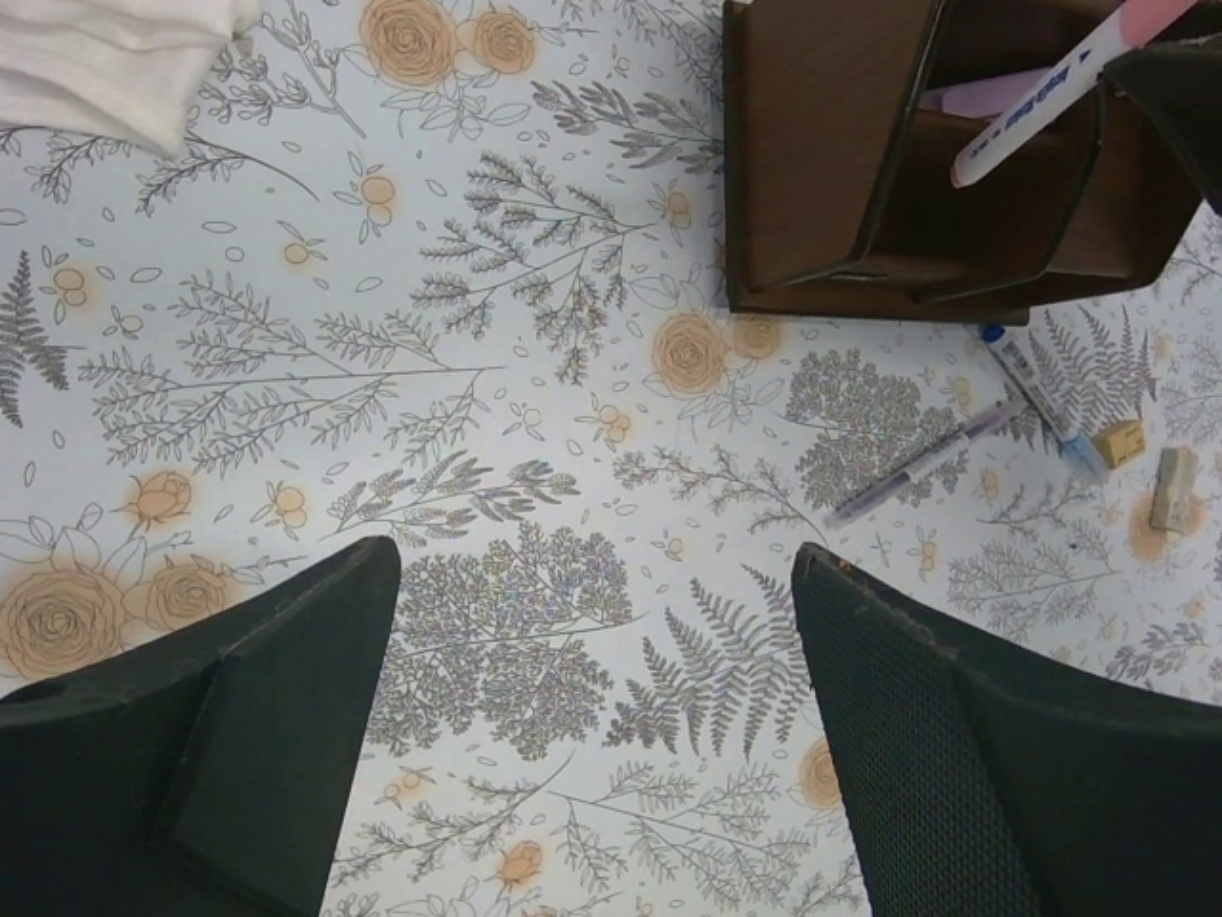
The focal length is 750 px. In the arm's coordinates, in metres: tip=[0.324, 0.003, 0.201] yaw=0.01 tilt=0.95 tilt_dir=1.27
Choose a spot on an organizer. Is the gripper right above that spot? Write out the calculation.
Organizer: pixel (850, 224)
Spot straight below the gripper: (425, 510)
Error right in the image: about 0.143 m
Error up in the image: about 0.111 m
Image right, in the arm's axes = (cos(yaw), sin(yaw)) = (cos(0.01), sin(0.01)) = (1.000, 0.010)
Image up, in the arm's axes = (-sin(yaw), cos(yaw)) = (-0.010, 1.000)
Move = error right * image right + error up * image up = 0.143 * (1.000, 0.010) + 0.111 * (-0.010, 1.000) = (0.142, 0.112) m
New position = tip + move = (0.324, 0.003) + (0.142, 0.112) = (0.466, 0.115) m
Distance to move = sqrt(0.142^2 + 0.112^2) = 0.181 m
Lined up (within 0.02 m)? 0.181 >= 0.02, so no
